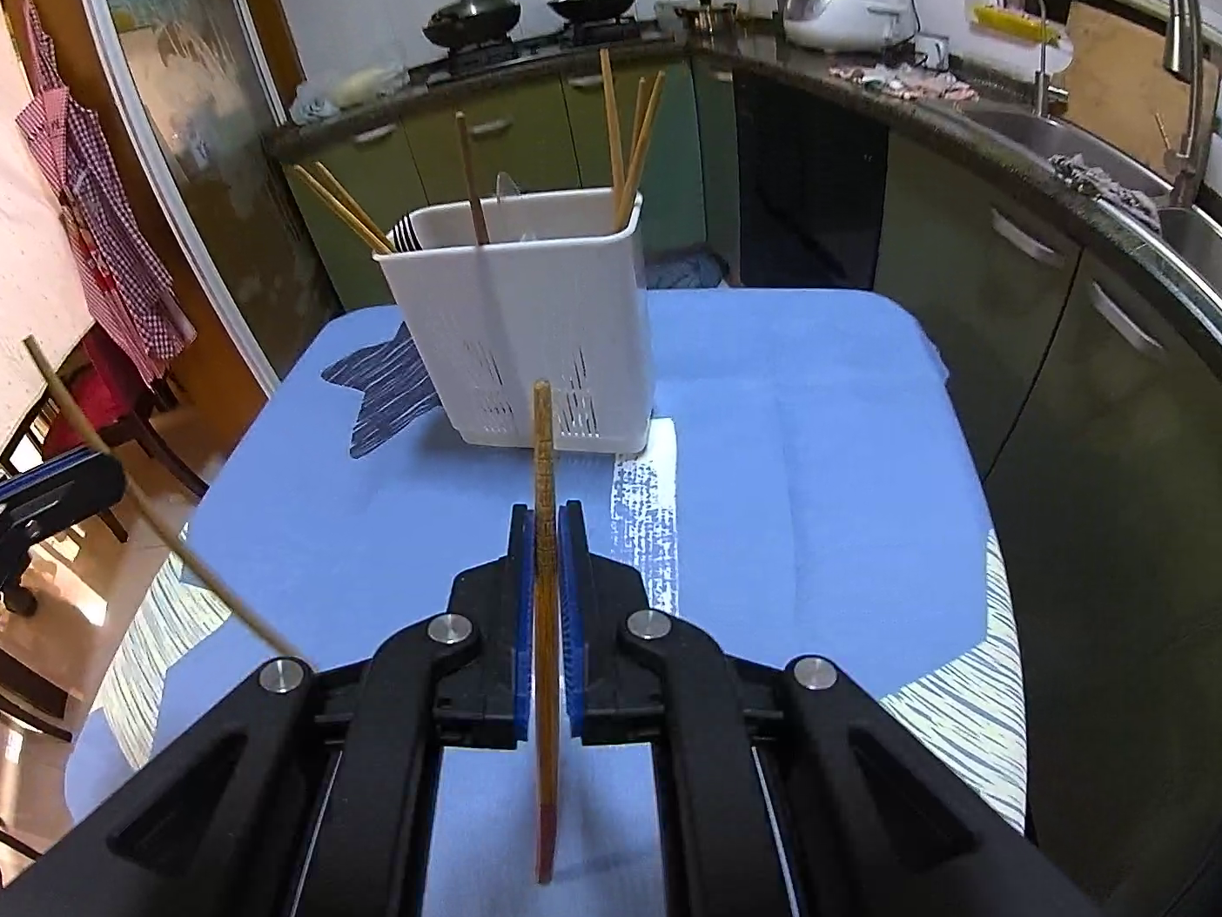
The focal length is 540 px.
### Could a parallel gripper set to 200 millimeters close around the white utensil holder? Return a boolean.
true

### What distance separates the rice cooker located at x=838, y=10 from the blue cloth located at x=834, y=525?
That's roughly 1278 millimeters.

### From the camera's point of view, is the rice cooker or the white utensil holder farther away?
Looks like the rice cooker.

